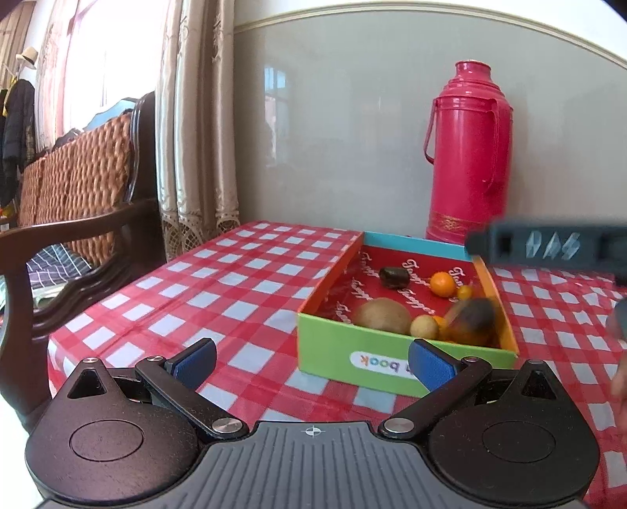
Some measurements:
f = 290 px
Q: At what distance from the camera does the dark fruit at pixel (394, 277) appear? No need to be exact.
A: Roughly 14 inches.
Q: For the red thermos at pixel (468, 157) and pixel (254, 400), how much farther from the camera is the first? No need to be exact.
A: Roughly 7 inches.
Q: Does the kiwi at pixel (382, 316) fall at a range of less than 19 inches from the camera?
A: Yes.
Q: Can you see whether pixel (330, 156) or the shallow box at pixel (396, 362) is farther from the camera?
A: Pixel (330, 156).
Q: Compare the depth of pixel (196, 434) and pixel (388, 221). Which is farther?
A: Pixel (388, 221).
Q: Which of the two, pixel (419, 46) or pixel (356, 388), is further from the camera?
A: Pixel (419, 46).
